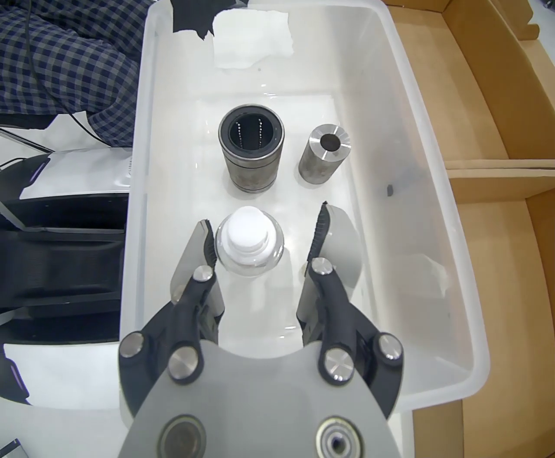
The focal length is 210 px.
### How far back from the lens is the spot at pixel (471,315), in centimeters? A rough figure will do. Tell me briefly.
Around 11 cm.

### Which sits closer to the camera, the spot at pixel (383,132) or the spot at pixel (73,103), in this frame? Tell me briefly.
It's the spot at pixel (383,132).

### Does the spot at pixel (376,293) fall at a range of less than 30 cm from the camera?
Yes.

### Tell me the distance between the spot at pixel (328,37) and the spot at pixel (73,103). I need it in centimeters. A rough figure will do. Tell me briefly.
Roughly 48 cm.

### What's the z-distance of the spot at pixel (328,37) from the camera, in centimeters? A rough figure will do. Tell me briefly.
I'd estimate 19 cm.

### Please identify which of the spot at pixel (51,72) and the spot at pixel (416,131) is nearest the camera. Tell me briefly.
It looks like the spot at pixel (416,131) is nearer.

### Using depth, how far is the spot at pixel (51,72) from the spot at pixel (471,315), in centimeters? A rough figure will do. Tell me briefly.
It comes to 63 cm.

